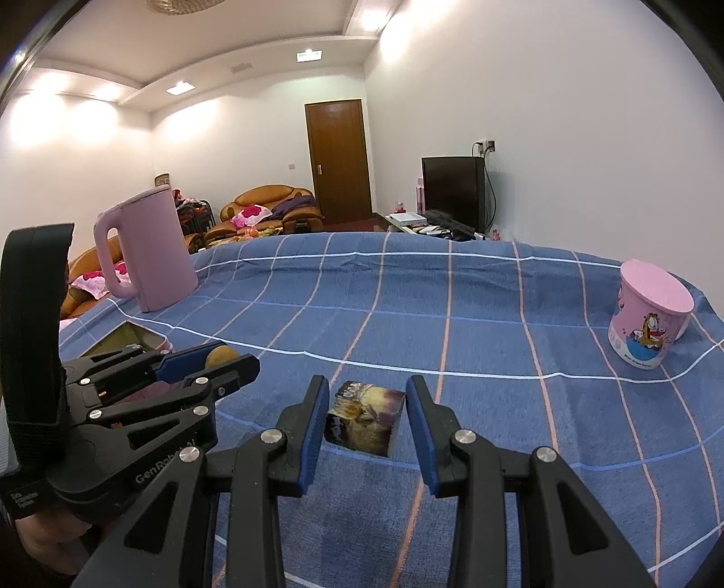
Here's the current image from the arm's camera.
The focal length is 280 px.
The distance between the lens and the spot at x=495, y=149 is 126.1 centimeters.
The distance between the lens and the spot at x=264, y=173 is 367.9 centimeters.
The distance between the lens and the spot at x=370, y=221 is 431.4 centimeters.
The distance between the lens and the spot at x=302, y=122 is 345.9 centimeters.
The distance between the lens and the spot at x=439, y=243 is 34.9 centimeters.
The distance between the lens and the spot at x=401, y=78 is 210.2 centimeters.
